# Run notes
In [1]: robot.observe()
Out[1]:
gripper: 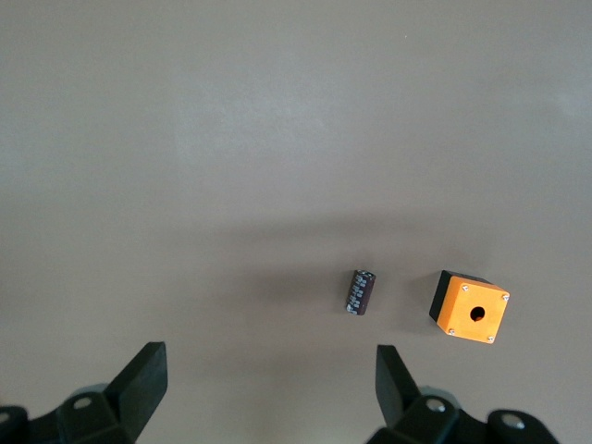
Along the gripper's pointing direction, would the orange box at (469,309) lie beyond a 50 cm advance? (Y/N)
N.
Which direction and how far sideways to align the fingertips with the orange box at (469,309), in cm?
It comes to 24.7 cm right.
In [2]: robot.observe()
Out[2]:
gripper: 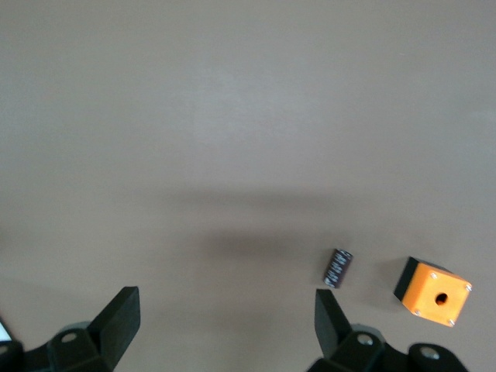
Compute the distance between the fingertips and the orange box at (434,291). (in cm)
It's 43.6 cm.
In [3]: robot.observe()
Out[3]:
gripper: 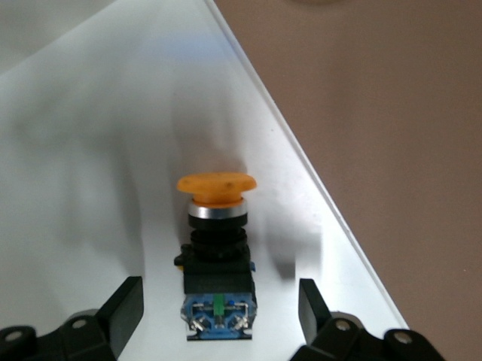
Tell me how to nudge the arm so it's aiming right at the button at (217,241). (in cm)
About 0.2 cm left and 3.2 cm up.
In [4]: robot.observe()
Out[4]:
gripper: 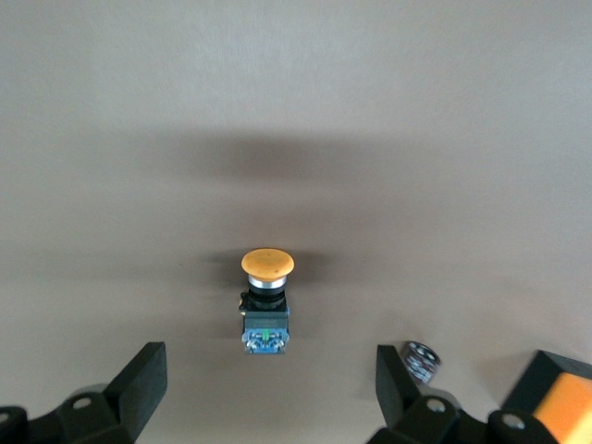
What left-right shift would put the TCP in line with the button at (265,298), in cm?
1.3 cm left to line up with the button at (265,298).
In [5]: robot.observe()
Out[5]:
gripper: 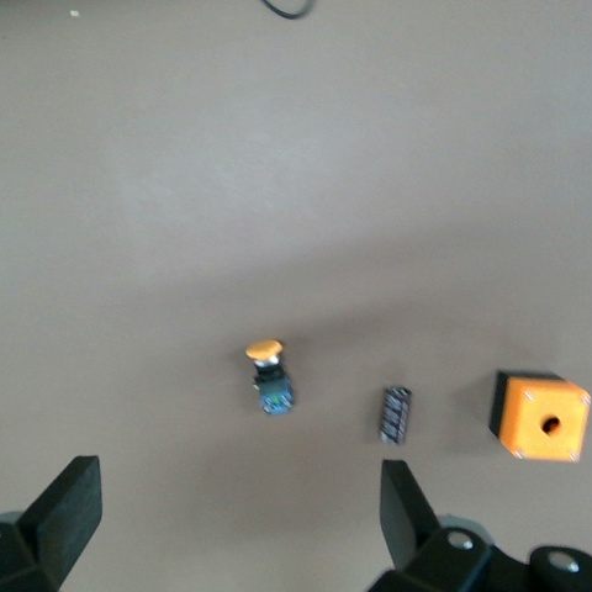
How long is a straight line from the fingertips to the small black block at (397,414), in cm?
41.1 cm from the fingertips.
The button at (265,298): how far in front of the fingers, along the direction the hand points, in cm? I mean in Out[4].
10.1 cm.
